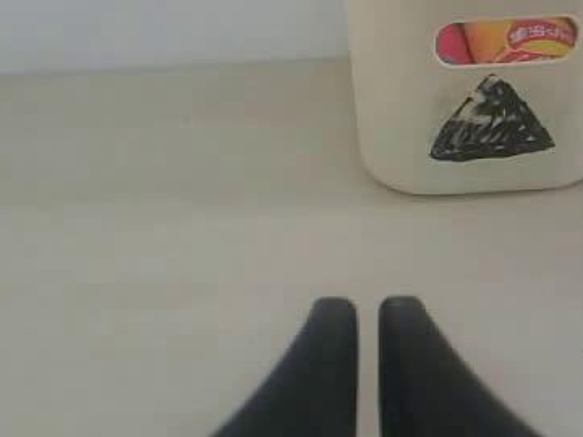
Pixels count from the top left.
<question>How far is pixel (x=266, y=118) from me, looking through this camera (centimetres)?</question>
<answer>The range from the camera to pixel (x=266, y=118) is 57.1 cm.</answer>
<question>From this vantage point, how far off is pixel (x=235, y=47) (centimetres)?</question>
<answer>Pixel (x=235, y=47) is at a depth of 66.3 cm.</answer>
<question>Out of pixel (x=72, y=313) and pixel (x=255, y=164), which one is the farther away?</question>
<answer>Of pixel (x=72, y=313) and pixel (x=255, y=164), the more remote from the camera is pixel (x=255, y=164).</answer>
<question>Distance, pixel (x=130, y=436) to pixel (x=266, y=118) (centimetres)?</question>
<answer>distance from pixel (x=130, y=436) to pixel (x=266, y=118) is roughly 28.2 cm</answer>
